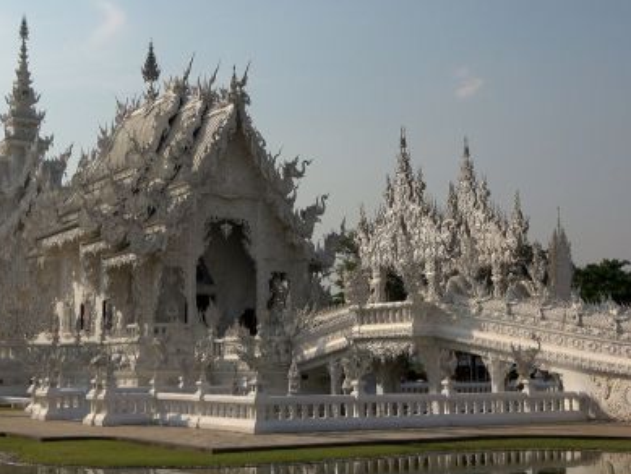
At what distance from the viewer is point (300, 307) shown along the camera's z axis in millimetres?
31482

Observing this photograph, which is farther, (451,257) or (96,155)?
(451,257)

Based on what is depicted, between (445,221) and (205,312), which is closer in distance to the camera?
(205,312)

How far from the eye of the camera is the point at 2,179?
4330 cm

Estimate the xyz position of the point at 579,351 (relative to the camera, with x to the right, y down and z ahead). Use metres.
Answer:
(4.95, 2.15, 20.20)

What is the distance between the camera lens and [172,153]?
3154 cm

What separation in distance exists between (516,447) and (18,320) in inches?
853

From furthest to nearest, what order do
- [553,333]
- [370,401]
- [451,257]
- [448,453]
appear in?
[451,257] → [553,333] → [370,401] → [448,453]

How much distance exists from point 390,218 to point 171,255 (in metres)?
25.3

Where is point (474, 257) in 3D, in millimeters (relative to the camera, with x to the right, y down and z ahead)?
(7145, 915, 48268)

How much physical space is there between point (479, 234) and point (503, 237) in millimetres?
1793

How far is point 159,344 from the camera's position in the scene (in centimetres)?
2716

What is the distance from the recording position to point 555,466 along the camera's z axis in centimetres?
1215

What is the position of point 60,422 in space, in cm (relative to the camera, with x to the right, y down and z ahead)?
(-461, 336, 1904)

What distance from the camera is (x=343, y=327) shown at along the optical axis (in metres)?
24.8

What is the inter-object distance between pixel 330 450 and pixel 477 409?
5593 millimetres

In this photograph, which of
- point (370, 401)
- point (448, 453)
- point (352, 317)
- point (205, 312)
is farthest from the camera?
point (205, 312)

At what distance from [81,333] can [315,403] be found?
16.6m

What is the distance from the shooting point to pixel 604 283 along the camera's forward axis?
180 feet

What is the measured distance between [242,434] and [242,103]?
17.7m

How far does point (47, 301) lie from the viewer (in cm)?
3531

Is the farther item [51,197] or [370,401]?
[51,197]

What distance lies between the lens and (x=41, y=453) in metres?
13.4
